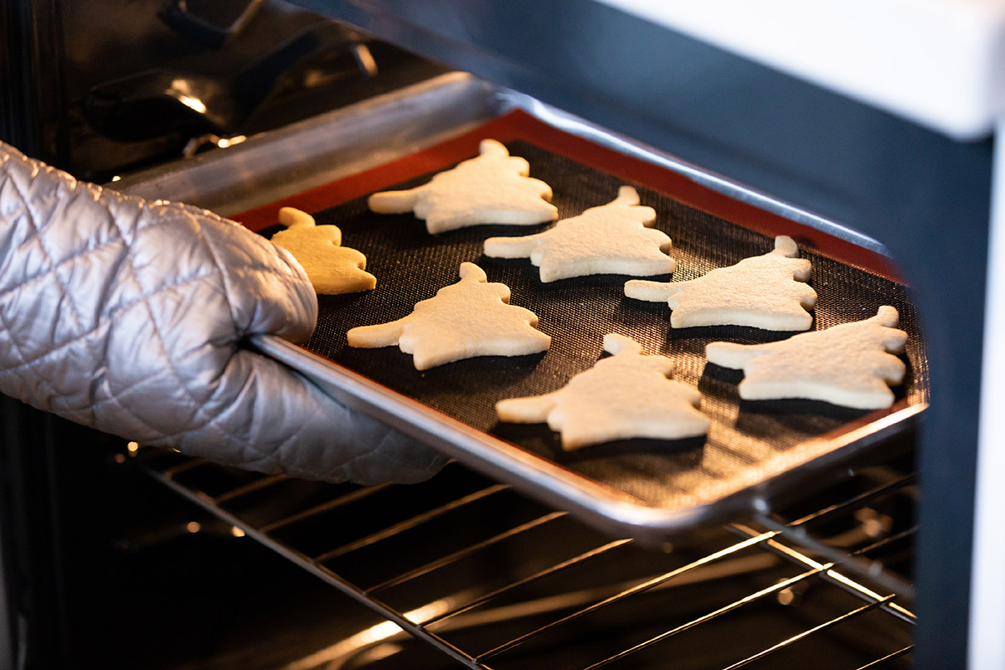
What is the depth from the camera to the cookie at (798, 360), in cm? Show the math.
Opposite edges: (707, 359), (898, 317)
Actual span across the line of sight: about 8.7 cm
Span in the image = sqrt((898 - 707)^2 + (359 - 317)^2) = 196 px
Focal length: about 2620 px
Depth = focal length * actual span / span in the image = 2620 * 8.7 / 196 = 116.3 cm
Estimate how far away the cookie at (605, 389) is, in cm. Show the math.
Opposite edges: (495, 409), (697, 389)
Actual span across the line of sight: about 8.8 cm
Span in the image = sqrt((697 - 495)^2 + (409 - 389)^2) = 203 px
Depth = focal length * actual span / span in the image = 2620 * 8.8 / 203 = 113.6 cm
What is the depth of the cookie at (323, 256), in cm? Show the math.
Opposite edges: (282, 207), (357, 292)
Actual span across the line of sight: about 5.6 cm
Span in the image = sqrt((357 - 282)^2 + (292 - 207)^2) = 113 px
Depth = focal length * actual span / span in the image = 2620 * 5.6 / 113 = 129.8 cm
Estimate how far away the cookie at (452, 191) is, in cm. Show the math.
Opposite edges: (369, 205), (551, 188)
Actual span across the line of sight: about 9.3 cm
Span in the image = sqrt((551 - 369)^2 + (205 - 188)^2) = 183 px
Depth = focal length * actual span / span in the image = 2620 * 9.3 / 183 = 133.1 cm
